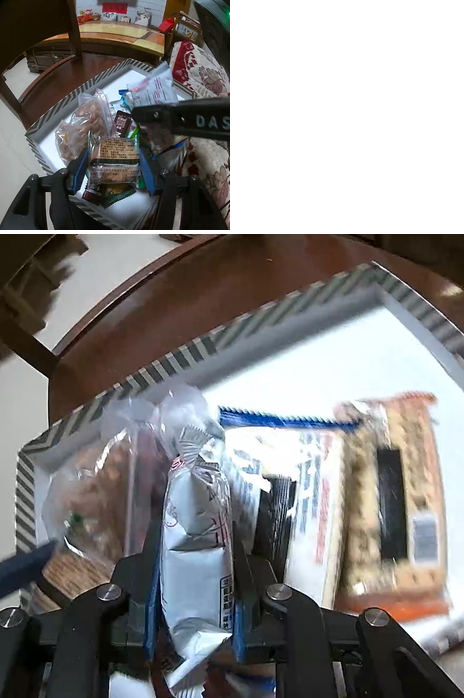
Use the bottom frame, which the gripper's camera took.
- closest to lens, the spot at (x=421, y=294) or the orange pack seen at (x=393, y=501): the orange pack seen at (x=393, y=501)
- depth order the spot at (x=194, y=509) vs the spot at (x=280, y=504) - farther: the spot at (x=280, y=504)
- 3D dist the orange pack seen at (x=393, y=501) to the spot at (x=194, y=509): 11.3 cm
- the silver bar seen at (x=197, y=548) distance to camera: 7.6 cm
